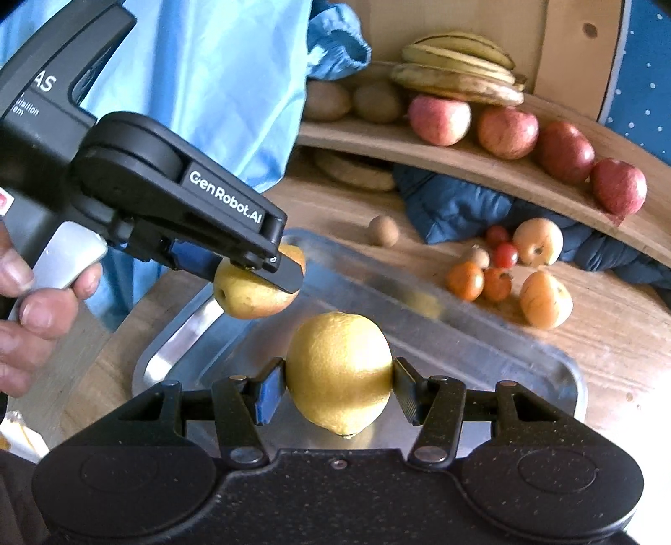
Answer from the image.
Out of the spot at pixel column 239, row 212 and the spot at pixel column 365, row 299, closest to the camera is the spot at pixel column 239, row 212.
Comparing how far the spot at pixel column 376, row 471 and the spot at pixel column 325, row 128 are from the camera, the nearer is the spot at pixel column 376, row 471.
From where the picture was taken, the spot at pixel column 119, row 255 is about 255 mm away.
In the real scene, the spot at pixel column 325, row 128 and the spot at pixel column 376, row 471 are separated by 335 mm, point to point.
The actual distance between the spot at pixel column 119, row 255 and the spot at pixel column 365, row 299 is close to 240 mm.
The camera is separated from the spot at pixel column 295, row 302 by 250 mm.
The spot at pixel column 273, row 334 has a depth from the camera of 232 mm.
